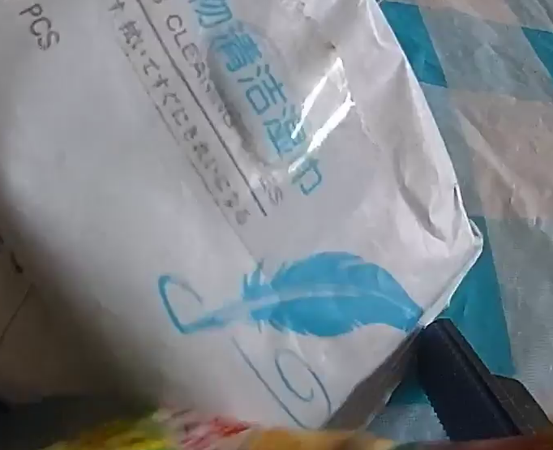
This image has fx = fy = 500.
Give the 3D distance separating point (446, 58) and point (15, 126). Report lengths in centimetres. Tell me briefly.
The direct distance between point (446, 58) and point (15, 126) works out to 18.2 cm.

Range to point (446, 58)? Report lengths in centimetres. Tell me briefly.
The camera sees point (446, 58) at a depth of 19.8 cm.

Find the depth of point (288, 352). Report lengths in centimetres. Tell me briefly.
Relative to the camera, point (288, 352) sits at a depth of 8.9 cm.

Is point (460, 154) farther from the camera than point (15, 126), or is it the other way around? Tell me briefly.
Looking at point (460, 154) and point (15, 126), the one further back is point (460, 154).

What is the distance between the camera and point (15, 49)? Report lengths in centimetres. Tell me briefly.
Along the camera's viewing axis, point (15, 49) is 6.7 cm out.

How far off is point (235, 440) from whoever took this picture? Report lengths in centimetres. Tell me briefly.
From the lens, point (235, 440) is about 7.6 cm away.

